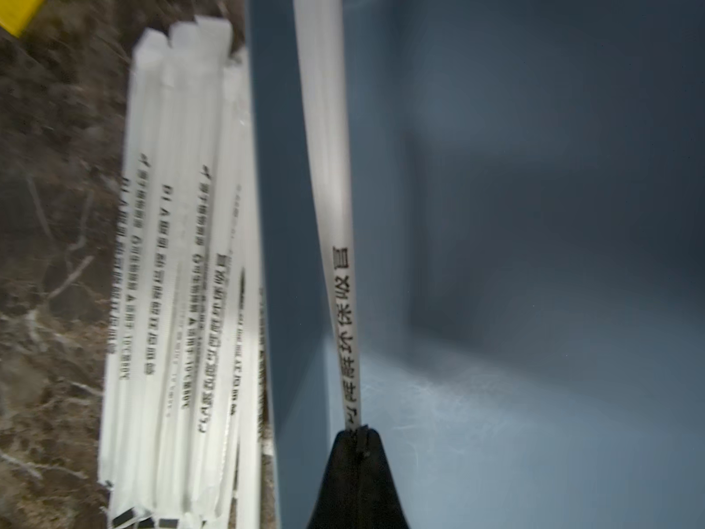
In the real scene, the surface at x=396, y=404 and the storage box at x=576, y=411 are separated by 0.07 m, point to point.
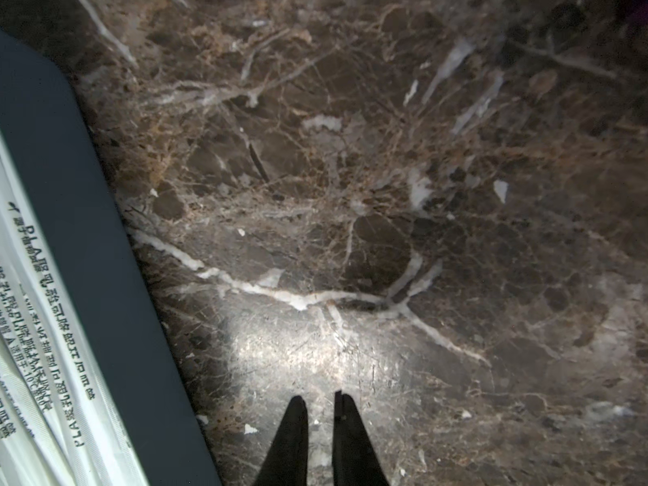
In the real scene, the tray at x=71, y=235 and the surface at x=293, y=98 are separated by 0.10 m, point to point.
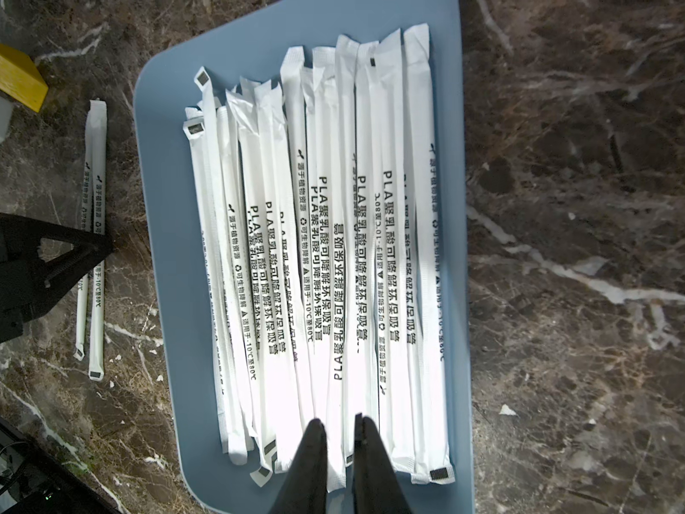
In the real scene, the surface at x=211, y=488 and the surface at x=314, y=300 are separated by 0.15 m, point to point.
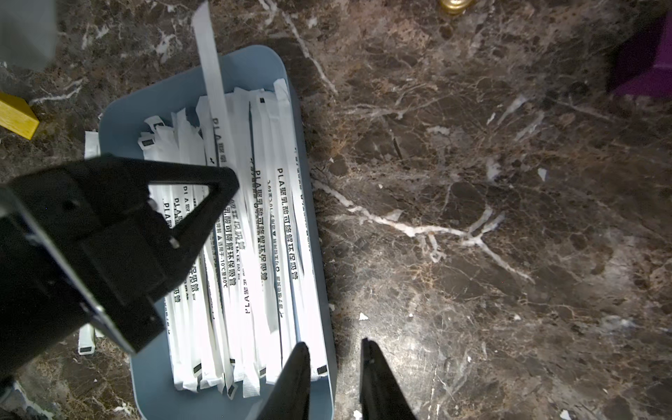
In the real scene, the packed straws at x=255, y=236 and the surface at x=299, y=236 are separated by 0.04 m, point to point.
